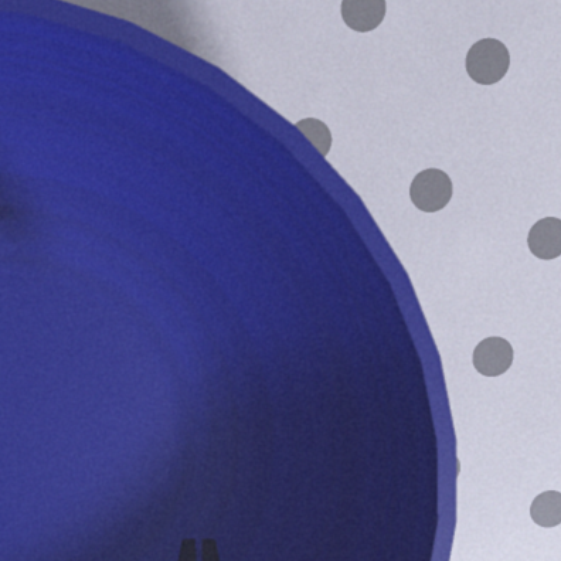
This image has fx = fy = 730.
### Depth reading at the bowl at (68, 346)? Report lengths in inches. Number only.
5.7

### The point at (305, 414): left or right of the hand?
right

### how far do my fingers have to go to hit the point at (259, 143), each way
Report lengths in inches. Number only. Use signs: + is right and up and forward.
[0.4, 2.4, 0.4]

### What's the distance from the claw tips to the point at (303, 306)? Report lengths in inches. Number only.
1.8

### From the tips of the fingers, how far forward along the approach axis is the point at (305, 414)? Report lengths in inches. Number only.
1.1

